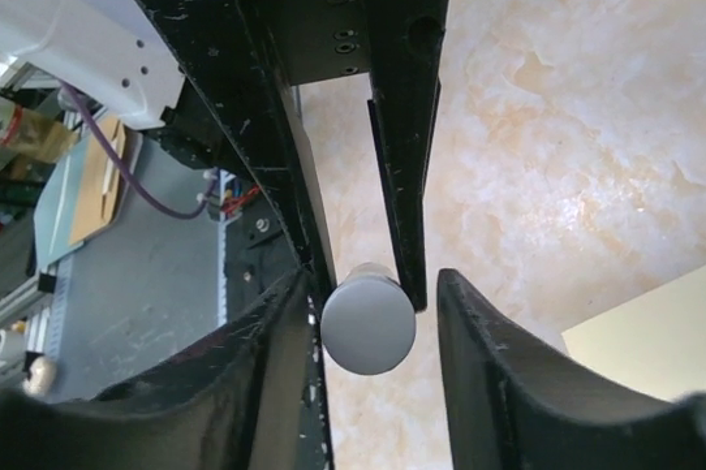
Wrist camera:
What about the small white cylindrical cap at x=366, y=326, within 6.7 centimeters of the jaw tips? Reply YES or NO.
YES.
